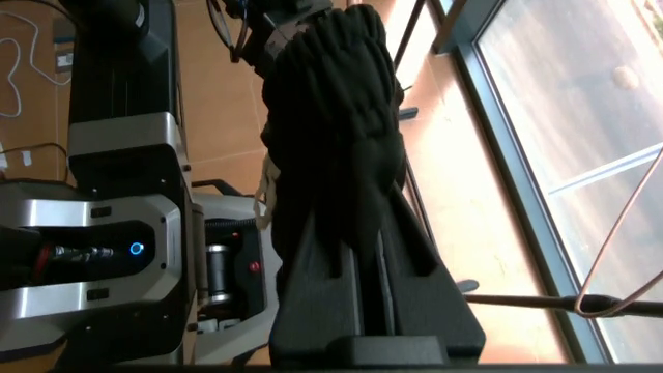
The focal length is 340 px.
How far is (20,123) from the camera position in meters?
1.332

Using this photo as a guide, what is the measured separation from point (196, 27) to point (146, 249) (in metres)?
1.396

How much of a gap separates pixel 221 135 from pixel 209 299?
2.213 feet

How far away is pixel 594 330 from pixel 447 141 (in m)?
0.863

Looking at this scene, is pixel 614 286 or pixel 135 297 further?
pixel 614 286

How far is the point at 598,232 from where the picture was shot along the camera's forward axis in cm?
118.9

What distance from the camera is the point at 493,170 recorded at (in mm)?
1342

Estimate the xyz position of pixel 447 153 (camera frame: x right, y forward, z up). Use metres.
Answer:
(0.486, 1.359, 0.138)

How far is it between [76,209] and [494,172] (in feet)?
4.455

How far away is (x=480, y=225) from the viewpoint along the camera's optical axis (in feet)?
4.216

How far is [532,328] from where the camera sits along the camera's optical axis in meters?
1.219

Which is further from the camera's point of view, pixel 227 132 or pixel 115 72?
pixel 227 132

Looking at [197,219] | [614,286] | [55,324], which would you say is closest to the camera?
[55,324]

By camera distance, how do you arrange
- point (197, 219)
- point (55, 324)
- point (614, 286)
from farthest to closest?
point (614, 286), point (197, 219), point (55, 324)

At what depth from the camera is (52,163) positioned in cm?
129.2

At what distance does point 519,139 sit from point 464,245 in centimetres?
50.3

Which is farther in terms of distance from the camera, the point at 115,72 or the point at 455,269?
the point at 455,269

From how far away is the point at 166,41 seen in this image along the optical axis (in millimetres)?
488

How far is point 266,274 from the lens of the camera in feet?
3.303

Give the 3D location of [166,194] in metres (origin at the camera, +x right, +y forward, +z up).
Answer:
(-0.226, 0.463, -0.009)

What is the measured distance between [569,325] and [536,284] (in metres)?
0.175

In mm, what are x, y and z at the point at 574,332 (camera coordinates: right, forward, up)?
(884, 1175, -518)

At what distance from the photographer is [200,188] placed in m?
1.171
